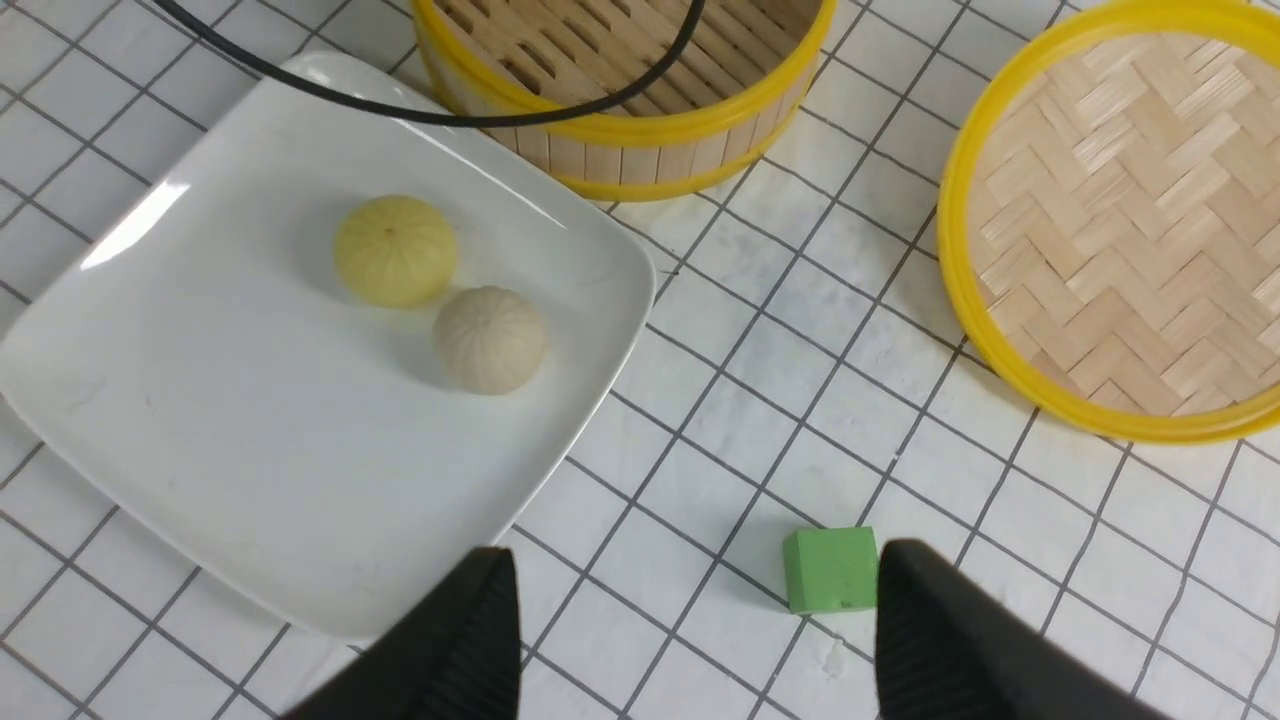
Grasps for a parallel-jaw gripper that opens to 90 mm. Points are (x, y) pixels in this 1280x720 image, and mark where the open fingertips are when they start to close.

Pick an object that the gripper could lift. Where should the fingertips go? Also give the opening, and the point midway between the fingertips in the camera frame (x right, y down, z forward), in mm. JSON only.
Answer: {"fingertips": [[321, 293], [477, 237]], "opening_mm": 79, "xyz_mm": [-127, -55, 448]}

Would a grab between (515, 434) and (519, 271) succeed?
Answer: Yes

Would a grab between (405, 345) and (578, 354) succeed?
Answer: Yes

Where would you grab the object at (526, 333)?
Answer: [[416, 367], [567, 331]]

